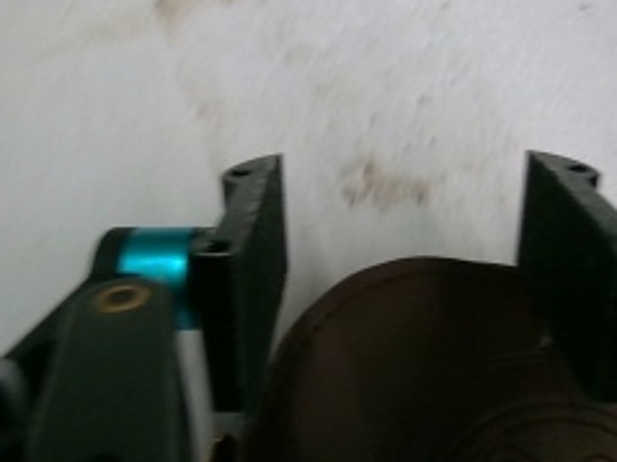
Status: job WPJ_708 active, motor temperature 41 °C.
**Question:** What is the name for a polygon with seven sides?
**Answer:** A heptagon

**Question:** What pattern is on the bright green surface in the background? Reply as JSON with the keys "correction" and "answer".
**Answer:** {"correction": "The background surface is whitish, not bright green.", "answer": "It has no regular pattern, only irregular brownish stains."}

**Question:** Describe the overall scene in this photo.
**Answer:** Two dark gripper jaws reach in from the left and right over a pale surface marked with brownish stains. A dark brown item with a rounded edge, which looks like leather, lies between them at the bottom. The view is slightly blurry.

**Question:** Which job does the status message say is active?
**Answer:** The active job is WPJ_708.

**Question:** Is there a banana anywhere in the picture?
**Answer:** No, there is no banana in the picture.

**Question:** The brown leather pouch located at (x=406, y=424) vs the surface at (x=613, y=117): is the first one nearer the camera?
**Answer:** Yes

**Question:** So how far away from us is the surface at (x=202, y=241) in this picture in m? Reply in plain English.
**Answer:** Looks like 0.079 m.

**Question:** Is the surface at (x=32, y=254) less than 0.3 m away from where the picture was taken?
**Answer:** Yes

